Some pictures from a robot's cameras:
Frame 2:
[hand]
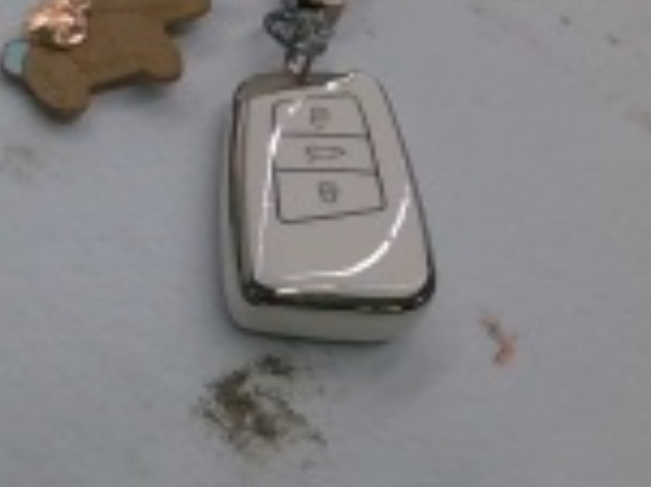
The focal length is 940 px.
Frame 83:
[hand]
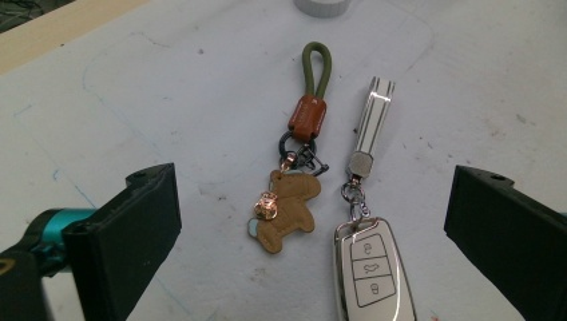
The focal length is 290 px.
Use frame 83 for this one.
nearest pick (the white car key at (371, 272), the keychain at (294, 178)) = the white car key
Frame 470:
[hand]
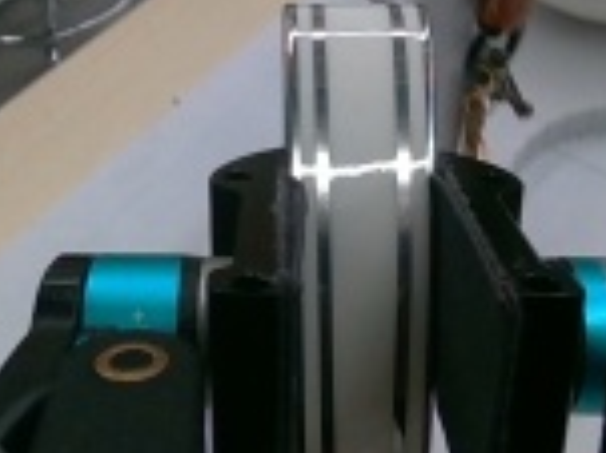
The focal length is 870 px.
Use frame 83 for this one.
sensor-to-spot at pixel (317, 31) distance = 28.2 cm
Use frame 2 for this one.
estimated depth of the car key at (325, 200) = 19.1 cm
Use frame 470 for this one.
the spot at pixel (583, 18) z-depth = 38.3 cm
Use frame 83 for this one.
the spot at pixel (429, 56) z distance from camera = 27.4 cm
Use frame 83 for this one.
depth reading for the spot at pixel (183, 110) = 22.9 cm
